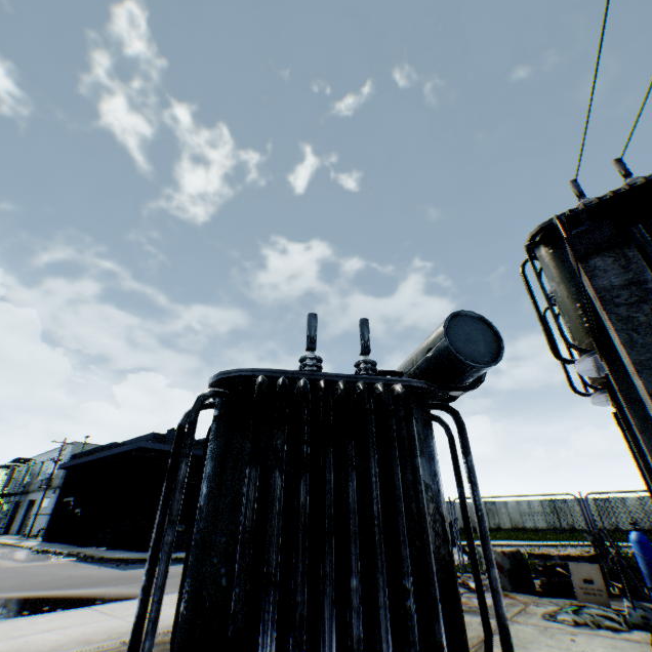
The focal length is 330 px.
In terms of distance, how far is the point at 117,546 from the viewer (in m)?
20.9

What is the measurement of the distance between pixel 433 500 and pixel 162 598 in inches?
98.8

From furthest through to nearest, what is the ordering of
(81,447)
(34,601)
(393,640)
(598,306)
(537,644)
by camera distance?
(81,447) > (34,601) > (537,644) > (393,640) > (598,306)

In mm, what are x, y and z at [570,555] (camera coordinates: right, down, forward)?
(5744, 5411, 7711)

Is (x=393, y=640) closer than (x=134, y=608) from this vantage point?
Yes

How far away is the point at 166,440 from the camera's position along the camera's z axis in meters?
30.9

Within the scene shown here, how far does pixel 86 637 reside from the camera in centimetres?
504

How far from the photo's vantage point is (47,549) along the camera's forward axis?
69.0 feet

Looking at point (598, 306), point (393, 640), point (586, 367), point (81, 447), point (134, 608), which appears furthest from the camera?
point (81, 447)

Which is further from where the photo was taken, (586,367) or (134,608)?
(134,608)

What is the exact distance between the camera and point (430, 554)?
8.41ft

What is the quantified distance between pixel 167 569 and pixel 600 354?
16.3ft

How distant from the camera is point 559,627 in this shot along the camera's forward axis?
5378 mm

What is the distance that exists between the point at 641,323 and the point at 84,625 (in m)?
8.73

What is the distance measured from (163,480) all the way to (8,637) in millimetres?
17941

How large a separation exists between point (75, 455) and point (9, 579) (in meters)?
24.9

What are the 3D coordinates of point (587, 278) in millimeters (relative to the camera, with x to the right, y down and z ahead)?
(1900, -340, 2386)

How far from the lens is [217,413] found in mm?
3621

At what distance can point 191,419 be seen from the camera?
3158 mm

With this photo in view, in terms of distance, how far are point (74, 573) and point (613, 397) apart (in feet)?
59.4

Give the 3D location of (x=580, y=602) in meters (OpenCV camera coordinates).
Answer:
(4.95, 5.39, 6.37)

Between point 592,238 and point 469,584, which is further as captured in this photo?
point 469,584

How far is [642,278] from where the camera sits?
2181mm
